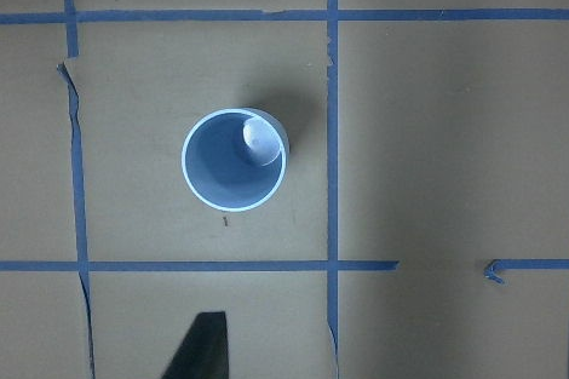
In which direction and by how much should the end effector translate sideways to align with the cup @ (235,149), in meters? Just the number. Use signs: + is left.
+0.124
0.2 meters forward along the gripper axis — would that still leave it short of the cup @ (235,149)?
yep
